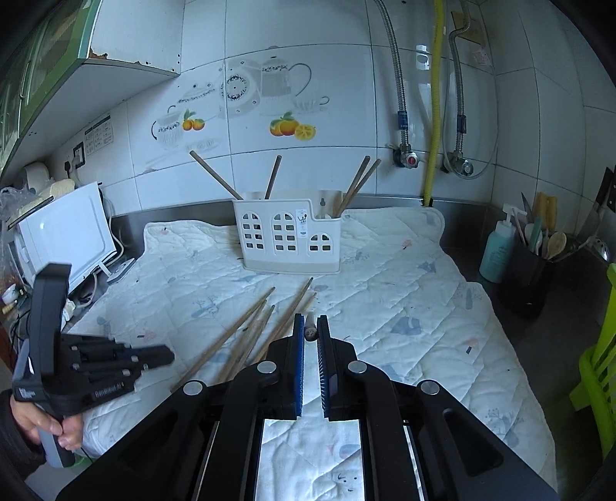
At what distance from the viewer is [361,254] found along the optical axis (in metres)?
0.496

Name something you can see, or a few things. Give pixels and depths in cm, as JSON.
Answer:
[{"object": "white holder", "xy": [287, 235], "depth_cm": 41.4}]

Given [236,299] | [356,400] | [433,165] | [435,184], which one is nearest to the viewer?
[356,400]

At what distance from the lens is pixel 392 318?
32.2 cm

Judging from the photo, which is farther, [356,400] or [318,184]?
[318,184]

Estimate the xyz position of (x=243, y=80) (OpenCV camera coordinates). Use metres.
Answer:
(-0.143, -0.407, 0.404)

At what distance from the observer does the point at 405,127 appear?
39.7 centimetres

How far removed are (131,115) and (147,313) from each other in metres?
0.559

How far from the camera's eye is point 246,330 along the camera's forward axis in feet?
1.047

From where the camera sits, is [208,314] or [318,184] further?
[318,184]

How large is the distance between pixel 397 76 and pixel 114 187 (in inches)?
33.11

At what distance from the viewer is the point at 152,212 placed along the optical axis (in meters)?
0.567

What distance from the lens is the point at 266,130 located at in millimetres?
463

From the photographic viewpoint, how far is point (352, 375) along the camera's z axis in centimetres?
7.5

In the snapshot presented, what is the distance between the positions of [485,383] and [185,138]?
74.5cm

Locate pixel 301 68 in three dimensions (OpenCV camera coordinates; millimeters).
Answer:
(-13, -417, 385)

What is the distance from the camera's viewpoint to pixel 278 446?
0.574 feet

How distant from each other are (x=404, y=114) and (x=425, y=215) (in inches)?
8.99
